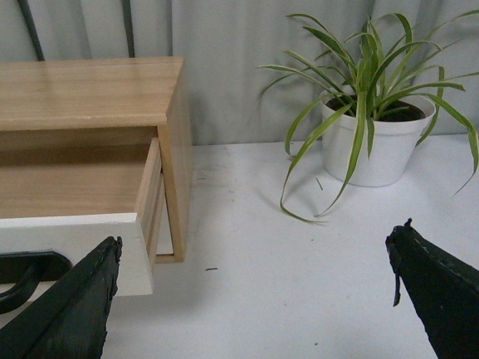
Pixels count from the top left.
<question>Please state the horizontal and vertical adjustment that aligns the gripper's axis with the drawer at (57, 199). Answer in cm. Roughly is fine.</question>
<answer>18 to the left and 15 down</answer>
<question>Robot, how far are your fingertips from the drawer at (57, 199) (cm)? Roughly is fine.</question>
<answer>32</answer>
